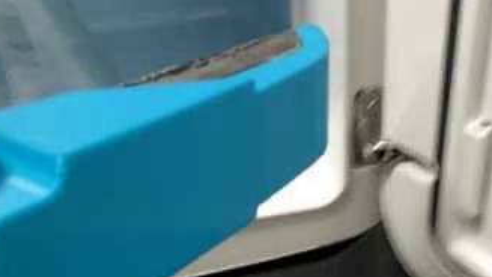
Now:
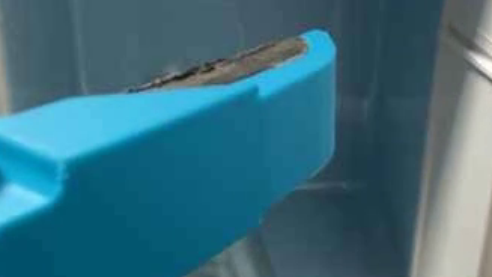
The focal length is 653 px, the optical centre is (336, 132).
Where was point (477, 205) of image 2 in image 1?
out of view
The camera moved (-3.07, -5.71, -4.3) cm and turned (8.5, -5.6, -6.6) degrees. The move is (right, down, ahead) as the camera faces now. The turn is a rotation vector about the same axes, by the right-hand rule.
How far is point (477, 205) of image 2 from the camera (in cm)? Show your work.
Match in image 1: out of view, so can't triangulate
Depth ≈ 27.3 cm
